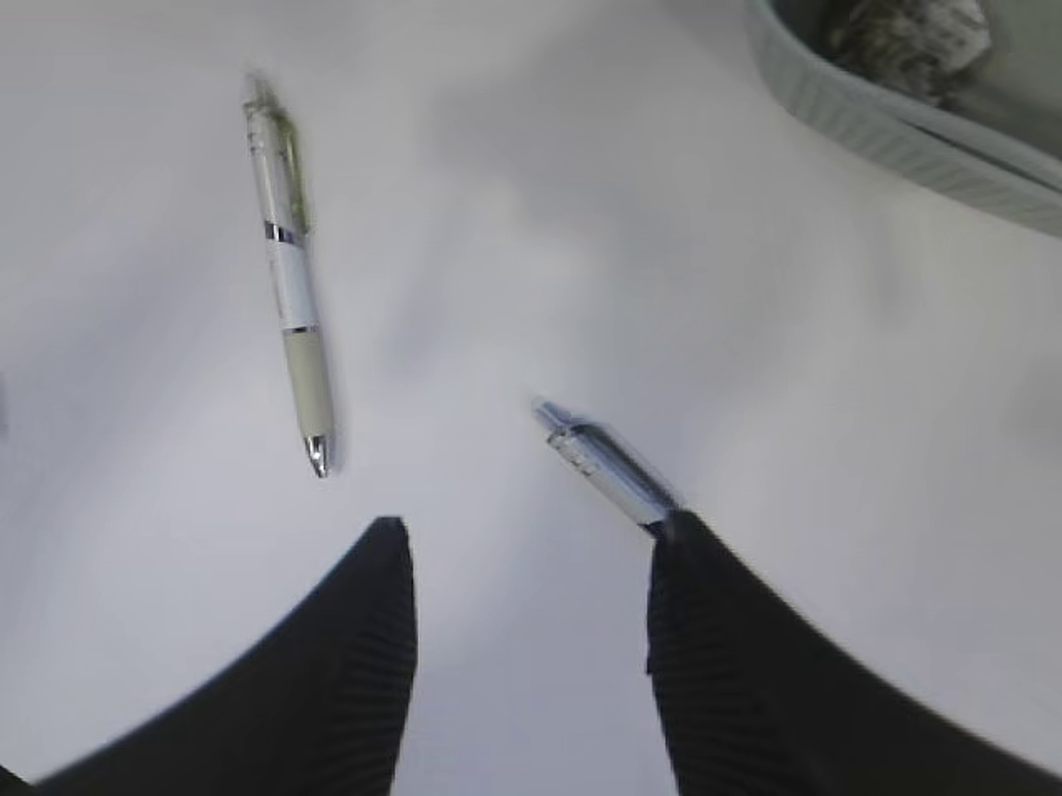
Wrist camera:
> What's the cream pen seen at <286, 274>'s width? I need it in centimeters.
1.4
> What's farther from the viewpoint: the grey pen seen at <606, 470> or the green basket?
grey pen
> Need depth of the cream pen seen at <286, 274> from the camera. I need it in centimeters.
29.6
